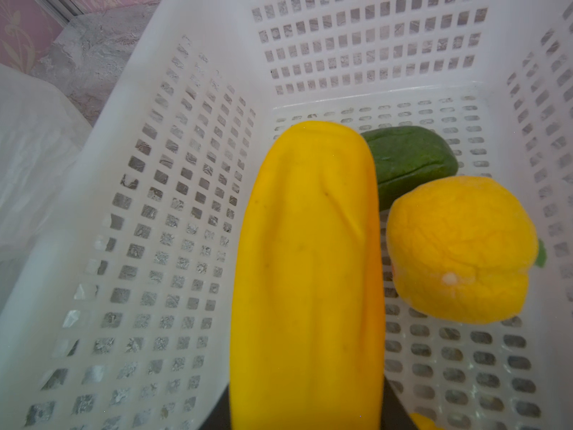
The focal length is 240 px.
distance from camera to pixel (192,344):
15.5 cm.
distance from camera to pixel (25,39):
52.7 cm.
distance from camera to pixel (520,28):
14.6 cm.
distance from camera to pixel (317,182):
7.0 cm.
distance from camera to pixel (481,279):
9.6 cm.
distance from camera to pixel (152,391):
13.6 cm.
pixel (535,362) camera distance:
12.0 cm.
